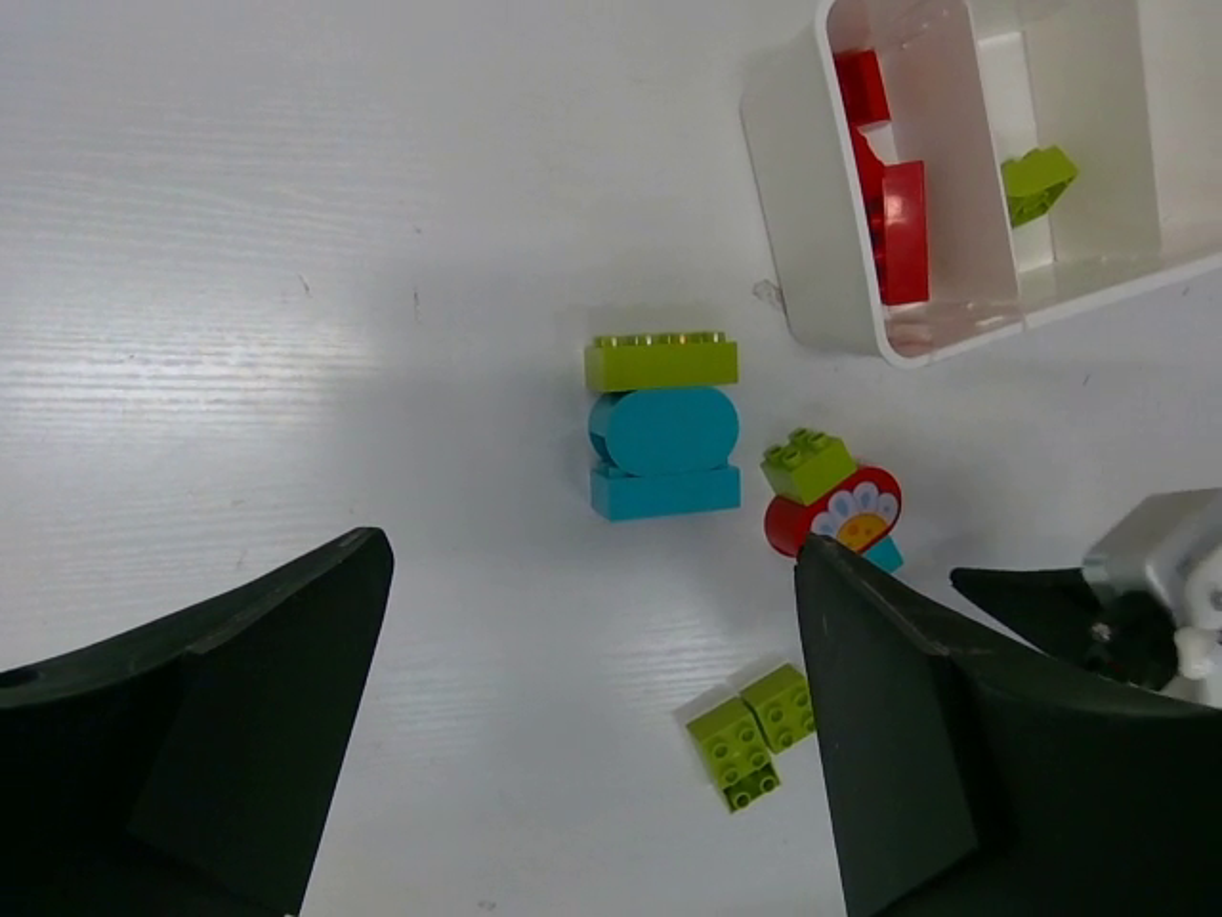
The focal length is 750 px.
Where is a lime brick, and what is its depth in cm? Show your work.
Location: (728, 736)
Edge pixels: (714, 710), (747, 776)
Span in the image = √((747 - 714)² + (776 - 710)²) = 74 px
Actual span ≈ 3.7 cm
Depth = focal length · actual span / span in the image = 750 · 3.7 / 74 = 37.5 cm
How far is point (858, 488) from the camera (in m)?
0.365
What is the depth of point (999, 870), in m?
0.070
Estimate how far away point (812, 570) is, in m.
0.132
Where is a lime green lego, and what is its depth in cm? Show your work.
Location: (676, 358)
Edge pixels: (584, 366), (735, 357)
Span in the image = √((735 - 584)² + (366 - 357)²) = 151 px
Actual span ≈ 6.8 cm
Depth = focal length · actual span / span in the image = 750 · 6.8 / 151 = 33.8 cm
